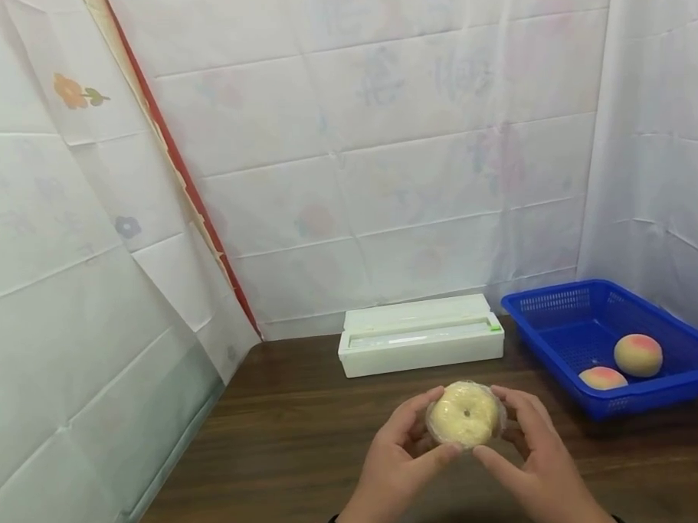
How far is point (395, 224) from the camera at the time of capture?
2.674ft

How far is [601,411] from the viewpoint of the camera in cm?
50.2

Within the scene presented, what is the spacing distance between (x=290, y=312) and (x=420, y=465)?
0.637m

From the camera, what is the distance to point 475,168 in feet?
2.453

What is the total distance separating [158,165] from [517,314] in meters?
0.805

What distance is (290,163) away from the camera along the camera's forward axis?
79.6 centimetres

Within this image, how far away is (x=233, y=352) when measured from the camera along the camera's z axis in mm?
913

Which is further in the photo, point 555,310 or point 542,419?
point 555,310

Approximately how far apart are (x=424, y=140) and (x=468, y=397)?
0.572 meters

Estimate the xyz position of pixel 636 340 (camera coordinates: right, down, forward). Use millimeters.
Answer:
(528, 163, 581)

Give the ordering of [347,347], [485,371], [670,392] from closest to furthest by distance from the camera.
[670,392], [485,371], [347,347]

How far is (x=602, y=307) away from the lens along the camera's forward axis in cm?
74.5

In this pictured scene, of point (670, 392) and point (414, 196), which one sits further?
point (414, 196)

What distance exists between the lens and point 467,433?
1.188 ft

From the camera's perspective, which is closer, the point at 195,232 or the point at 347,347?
the point at 347,347

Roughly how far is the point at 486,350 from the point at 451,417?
0.359 m

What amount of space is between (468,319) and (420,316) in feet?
0.364

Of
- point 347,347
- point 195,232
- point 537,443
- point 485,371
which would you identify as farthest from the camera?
point 195,232

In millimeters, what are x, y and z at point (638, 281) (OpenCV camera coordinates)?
(717, 54, 787)

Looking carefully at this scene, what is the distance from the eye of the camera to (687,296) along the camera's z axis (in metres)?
0.628

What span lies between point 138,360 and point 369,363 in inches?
15.78

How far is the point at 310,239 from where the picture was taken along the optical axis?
0.865 metres

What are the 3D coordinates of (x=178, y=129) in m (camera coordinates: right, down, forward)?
(-0.336, -0.295, 0.805)
